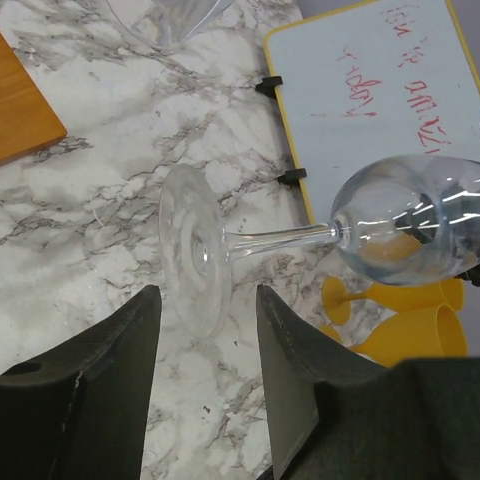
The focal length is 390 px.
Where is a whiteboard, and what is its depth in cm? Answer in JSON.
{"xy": [381, 84], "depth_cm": 57.5}
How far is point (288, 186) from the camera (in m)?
0.59
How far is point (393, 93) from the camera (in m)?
0.57
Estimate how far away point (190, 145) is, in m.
0.48
